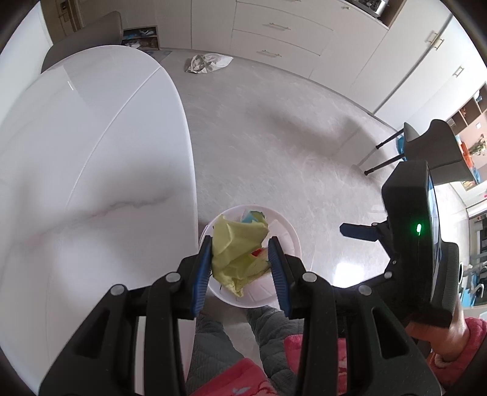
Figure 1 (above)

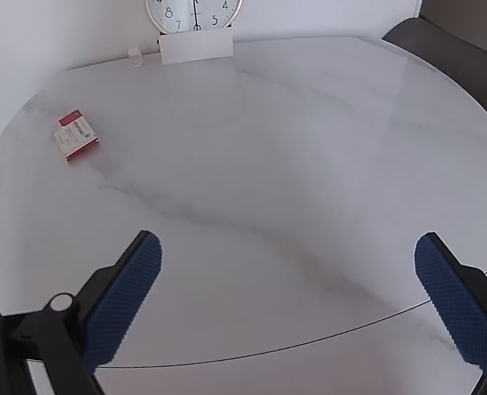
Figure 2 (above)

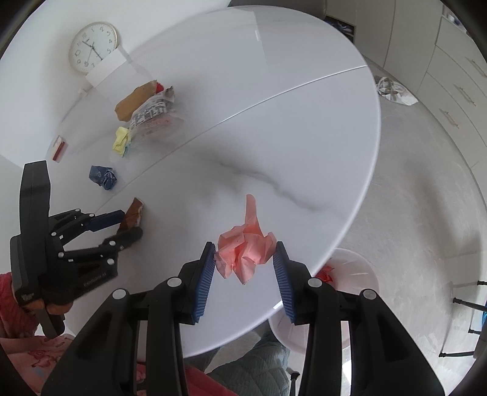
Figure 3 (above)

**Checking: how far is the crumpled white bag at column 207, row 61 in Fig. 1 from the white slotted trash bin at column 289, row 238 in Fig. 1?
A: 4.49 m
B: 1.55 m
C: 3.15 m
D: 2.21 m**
B

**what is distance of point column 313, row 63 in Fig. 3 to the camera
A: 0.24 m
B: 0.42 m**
A

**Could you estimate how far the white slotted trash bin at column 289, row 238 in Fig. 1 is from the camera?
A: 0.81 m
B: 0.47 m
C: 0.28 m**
B

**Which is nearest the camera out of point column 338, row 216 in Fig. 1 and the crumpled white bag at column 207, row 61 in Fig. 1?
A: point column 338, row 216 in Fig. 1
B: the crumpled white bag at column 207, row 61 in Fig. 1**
A

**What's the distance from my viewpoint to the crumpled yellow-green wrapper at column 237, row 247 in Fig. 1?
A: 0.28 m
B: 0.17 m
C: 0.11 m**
C

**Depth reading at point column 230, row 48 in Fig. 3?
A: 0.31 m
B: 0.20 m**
A

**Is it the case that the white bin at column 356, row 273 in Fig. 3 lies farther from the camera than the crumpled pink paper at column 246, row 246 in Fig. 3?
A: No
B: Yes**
B

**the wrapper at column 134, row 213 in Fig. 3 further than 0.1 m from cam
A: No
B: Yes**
B

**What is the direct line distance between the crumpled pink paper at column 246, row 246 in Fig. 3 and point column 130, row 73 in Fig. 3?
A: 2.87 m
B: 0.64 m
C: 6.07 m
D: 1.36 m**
B

